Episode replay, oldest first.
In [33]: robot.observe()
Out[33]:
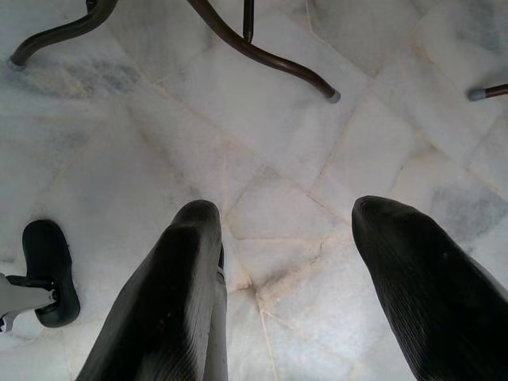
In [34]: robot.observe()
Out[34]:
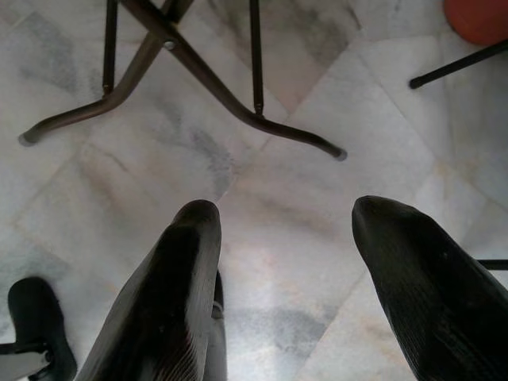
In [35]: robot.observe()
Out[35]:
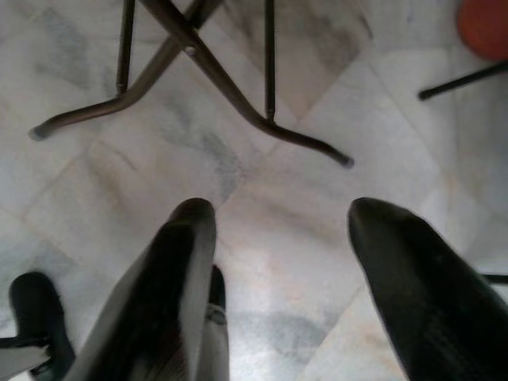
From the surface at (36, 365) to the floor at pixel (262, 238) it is 43.4 centimeters.
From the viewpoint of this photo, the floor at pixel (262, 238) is 65.0 centimeters away.
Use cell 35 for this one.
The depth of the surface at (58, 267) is 58.6 centimeters.
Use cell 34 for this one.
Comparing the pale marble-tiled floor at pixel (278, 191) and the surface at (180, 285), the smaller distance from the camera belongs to the surface at (180, 285).
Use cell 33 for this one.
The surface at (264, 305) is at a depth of 62.9 centimeters.
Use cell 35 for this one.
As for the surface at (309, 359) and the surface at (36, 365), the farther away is the surface at (309, 359).
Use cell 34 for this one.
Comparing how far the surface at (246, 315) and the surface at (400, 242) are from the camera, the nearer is the surface at (400, 242).
